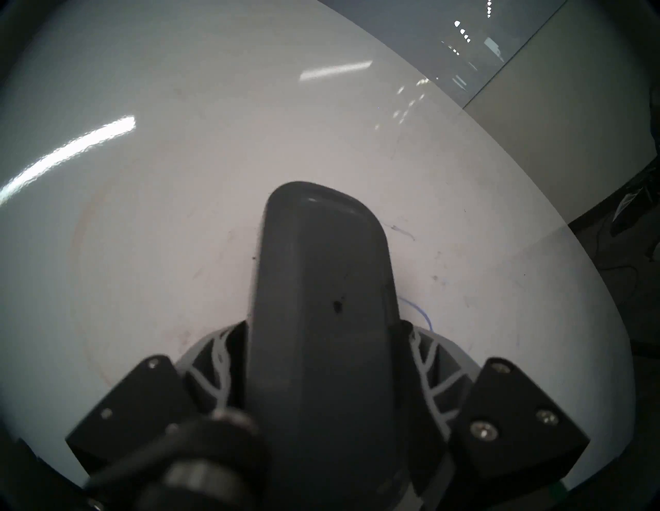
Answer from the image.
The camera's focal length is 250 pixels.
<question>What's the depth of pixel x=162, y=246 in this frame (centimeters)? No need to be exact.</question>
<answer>It's roughly 10 cm from the lens.</answer>
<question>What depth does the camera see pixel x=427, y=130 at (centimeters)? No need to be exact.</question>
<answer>That's 33 cm.</answer>
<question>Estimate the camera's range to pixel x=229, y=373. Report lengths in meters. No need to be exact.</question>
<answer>The depth is 0.07 m.</answer>
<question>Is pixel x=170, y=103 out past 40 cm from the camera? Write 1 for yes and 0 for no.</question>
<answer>0</answer>
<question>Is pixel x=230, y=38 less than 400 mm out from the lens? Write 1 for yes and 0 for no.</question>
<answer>1</answer>
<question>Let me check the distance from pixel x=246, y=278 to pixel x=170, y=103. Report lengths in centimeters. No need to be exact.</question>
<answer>I'd say 13 cm.</answer>
